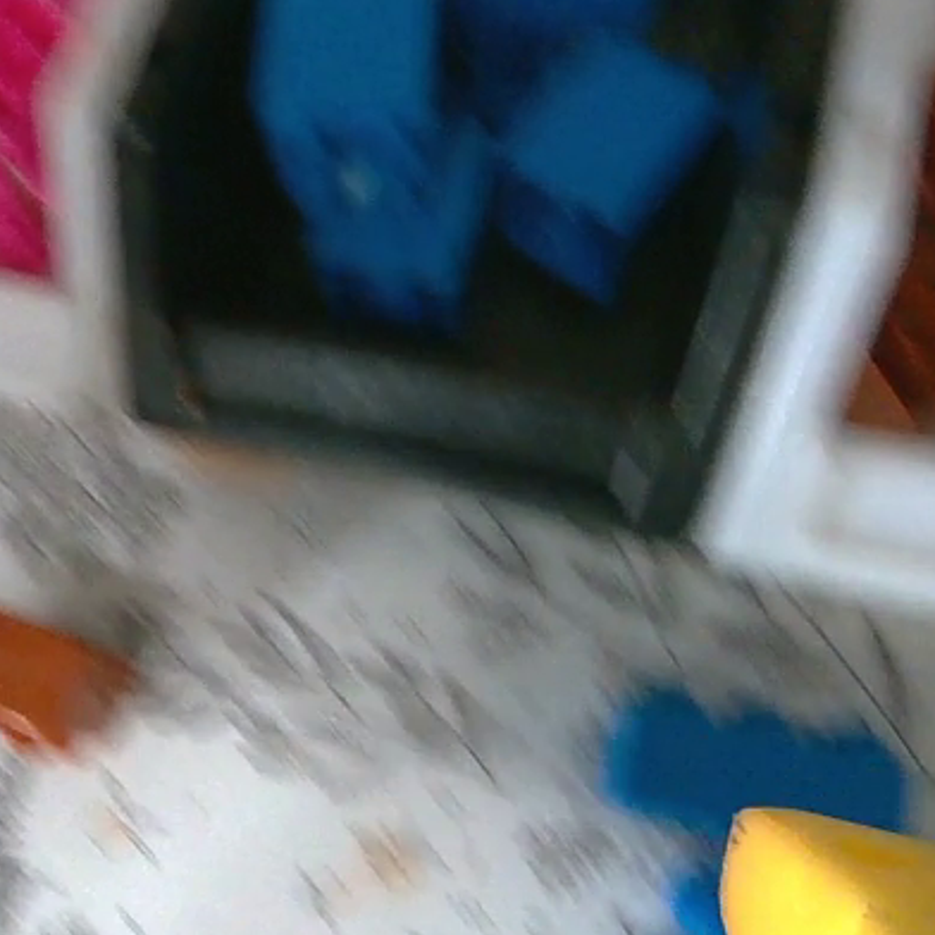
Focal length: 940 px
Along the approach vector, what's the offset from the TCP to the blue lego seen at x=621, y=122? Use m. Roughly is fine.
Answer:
0.14 meters
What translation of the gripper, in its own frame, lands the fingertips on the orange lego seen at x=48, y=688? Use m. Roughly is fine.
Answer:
Left by 0.06 meters, down by 0.04 meters, forward by 0.09 meters
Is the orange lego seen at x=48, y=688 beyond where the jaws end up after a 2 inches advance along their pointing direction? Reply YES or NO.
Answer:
YES
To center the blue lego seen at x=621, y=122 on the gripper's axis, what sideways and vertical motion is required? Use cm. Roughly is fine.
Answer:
Right by 6 centimeters, up by 6 centimeters
